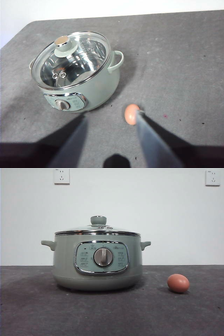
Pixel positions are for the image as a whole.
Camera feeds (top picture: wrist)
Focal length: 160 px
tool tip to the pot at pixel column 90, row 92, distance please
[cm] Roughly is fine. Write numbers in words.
Twenty-eight centimetres.

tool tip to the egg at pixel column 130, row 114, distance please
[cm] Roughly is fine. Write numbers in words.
Twenty-eight centimetres.

